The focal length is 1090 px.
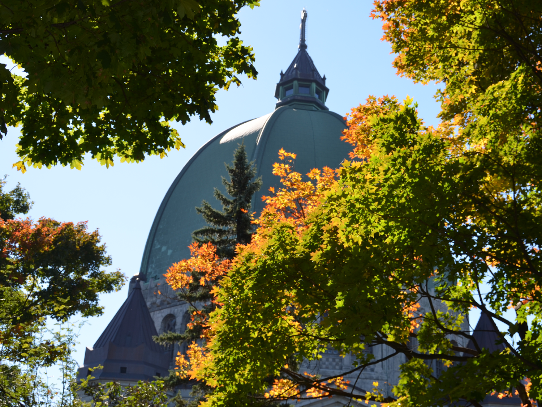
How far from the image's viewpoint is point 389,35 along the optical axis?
21.7 meters

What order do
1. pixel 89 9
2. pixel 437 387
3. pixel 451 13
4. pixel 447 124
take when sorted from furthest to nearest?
pixel 447 124
pixel 451 13
pixel 437 387
pixel 89 9

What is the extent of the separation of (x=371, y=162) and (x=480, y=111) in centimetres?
212

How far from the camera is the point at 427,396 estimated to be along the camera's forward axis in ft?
43.9

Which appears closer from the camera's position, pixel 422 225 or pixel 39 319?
pixel 422 225

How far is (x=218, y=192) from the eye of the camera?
4232 cm

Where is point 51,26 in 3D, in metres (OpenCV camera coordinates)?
(-1.83, -1.48, 9.16)

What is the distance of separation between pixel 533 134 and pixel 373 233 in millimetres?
2707

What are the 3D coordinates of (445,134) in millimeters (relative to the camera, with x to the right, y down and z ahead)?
(3388, -1331, 21119)

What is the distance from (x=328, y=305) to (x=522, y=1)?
508cm

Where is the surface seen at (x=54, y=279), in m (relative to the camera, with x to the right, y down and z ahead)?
(-10.09, 3.51, 51.17)

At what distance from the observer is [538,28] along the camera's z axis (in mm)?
16365

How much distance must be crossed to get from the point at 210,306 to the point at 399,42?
1696 centimetres

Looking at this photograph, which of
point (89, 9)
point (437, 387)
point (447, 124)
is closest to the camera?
point (89, 9)

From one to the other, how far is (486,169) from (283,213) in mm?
12303

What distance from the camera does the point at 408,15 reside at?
19.3m

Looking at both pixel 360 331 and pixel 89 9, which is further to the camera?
pixel 360 331

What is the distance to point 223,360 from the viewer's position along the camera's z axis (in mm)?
17230

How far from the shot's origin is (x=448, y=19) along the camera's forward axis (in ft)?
57.5

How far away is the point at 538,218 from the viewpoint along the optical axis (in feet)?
50.4

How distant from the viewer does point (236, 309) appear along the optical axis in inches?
690

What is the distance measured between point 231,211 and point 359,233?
2542 centimetres

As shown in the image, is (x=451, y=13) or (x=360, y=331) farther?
(x=451, y=13)
